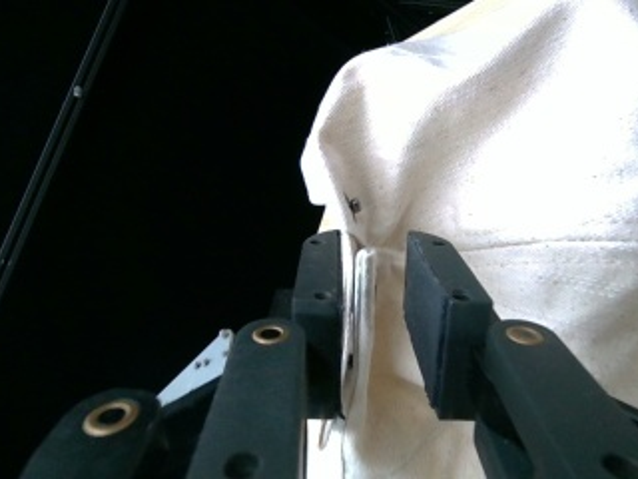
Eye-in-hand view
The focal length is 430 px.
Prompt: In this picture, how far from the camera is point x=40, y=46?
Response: It's roughly 975 millimeters from the lens.

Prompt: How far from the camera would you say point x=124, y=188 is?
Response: I'd estimate 1073 millimeters.

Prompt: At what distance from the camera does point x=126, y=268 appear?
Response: Approximately 1086 millimeters.

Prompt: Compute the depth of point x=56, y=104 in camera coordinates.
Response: 997 millimeters from the camera.

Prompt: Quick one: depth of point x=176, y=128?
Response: 1121 millimeters, roughly.

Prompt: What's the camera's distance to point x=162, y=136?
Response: About 1107 millimeters.

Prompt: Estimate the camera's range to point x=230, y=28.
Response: About 1171 millimeters.

